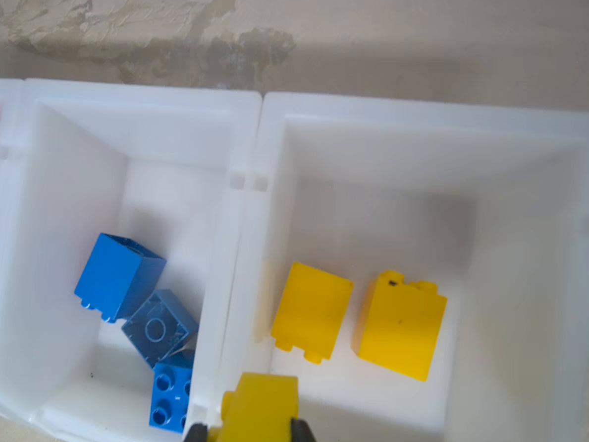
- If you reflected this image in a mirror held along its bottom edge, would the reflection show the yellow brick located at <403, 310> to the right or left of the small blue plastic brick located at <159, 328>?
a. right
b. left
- a
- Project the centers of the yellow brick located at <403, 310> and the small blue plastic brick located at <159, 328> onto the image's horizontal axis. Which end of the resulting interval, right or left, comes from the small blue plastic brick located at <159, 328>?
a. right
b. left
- b
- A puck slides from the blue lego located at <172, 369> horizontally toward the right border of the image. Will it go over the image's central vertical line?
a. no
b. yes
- b
